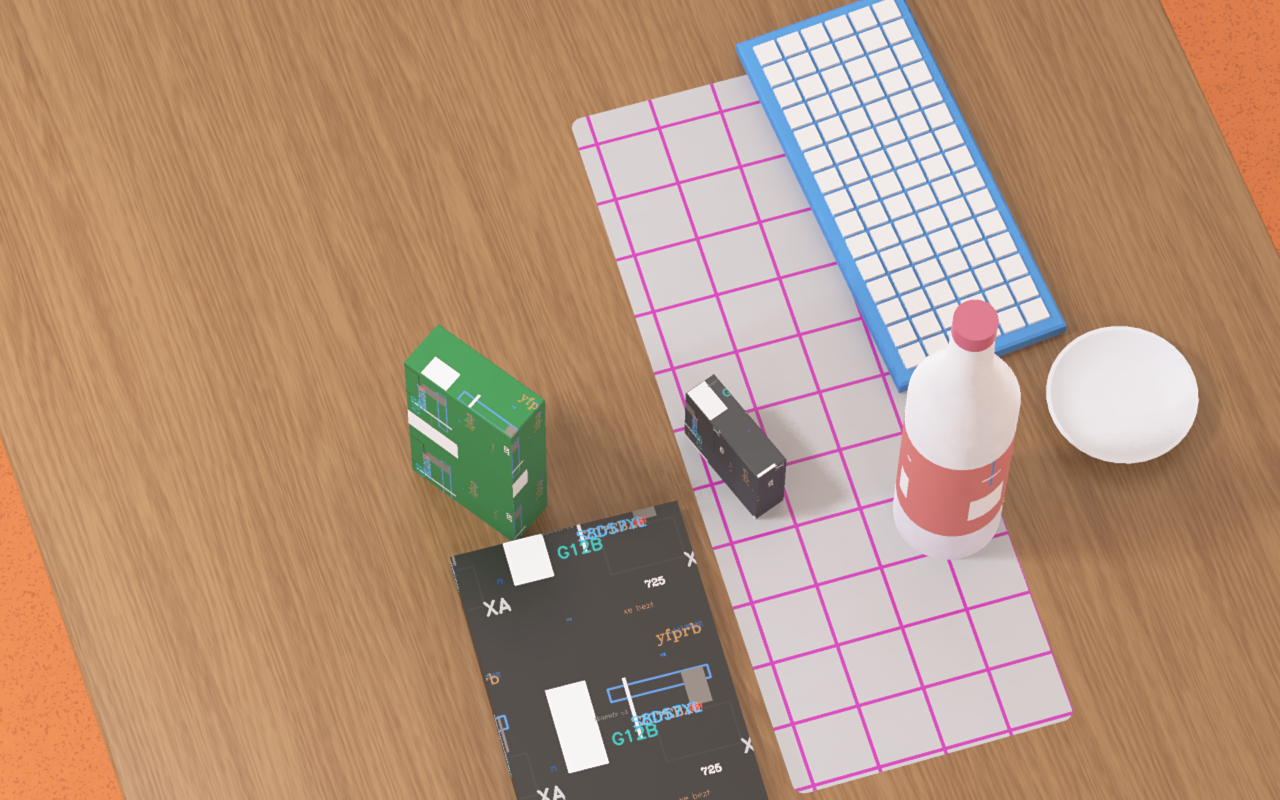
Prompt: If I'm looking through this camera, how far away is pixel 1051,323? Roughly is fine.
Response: Approximately 3.6 meters.

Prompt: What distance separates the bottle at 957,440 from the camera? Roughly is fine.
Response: Around 3.4 meters.

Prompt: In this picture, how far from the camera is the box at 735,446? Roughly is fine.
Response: 3.5 meters.

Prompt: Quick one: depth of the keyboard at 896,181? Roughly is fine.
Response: Estimated at 3.7 meters.

